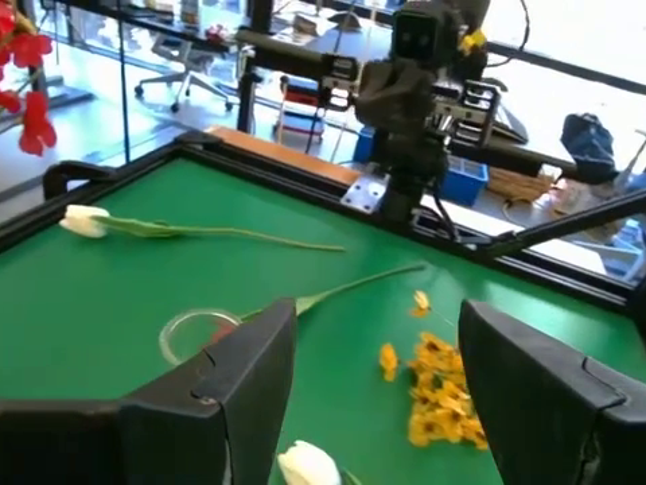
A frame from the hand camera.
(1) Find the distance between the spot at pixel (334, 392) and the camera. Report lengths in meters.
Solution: 0.404
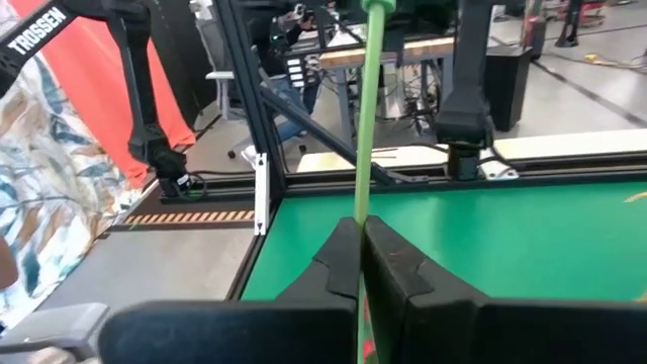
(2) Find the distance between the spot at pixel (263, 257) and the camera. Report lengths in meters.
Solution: 0.532
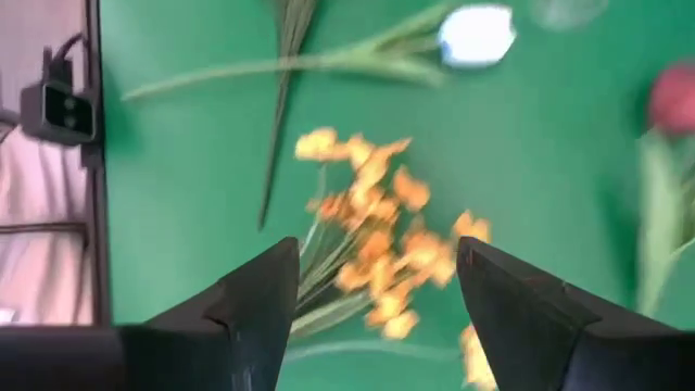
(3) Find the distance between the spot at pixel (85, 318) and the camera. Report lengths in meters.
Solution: 0.314
